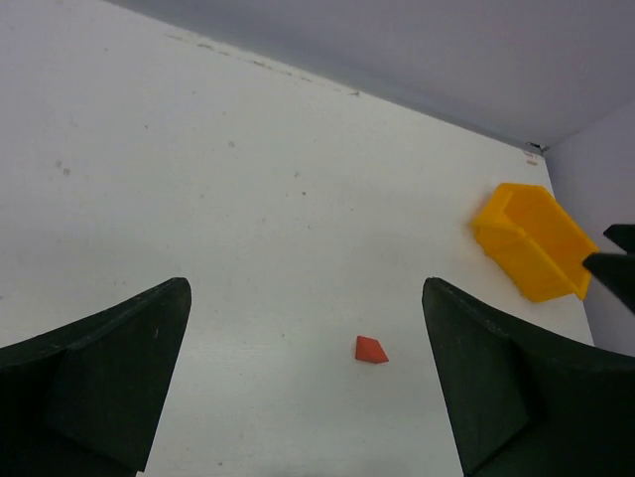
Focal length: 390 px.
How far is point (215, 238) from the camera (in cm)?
43.4
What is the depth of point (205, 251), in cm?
42.3
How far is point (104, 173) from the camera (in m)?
0.41
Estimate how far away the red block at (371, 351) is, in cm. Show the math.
Real span ≈ 2.8 cm
Edge pixels: (369, 363), (374, 339)
Span in the image = √((374 - 369)² + (363 - 339)²) = 25 px
Depth = focal length · real span / span in the image = 390 · 2.8 / 25 = 43.7 cm
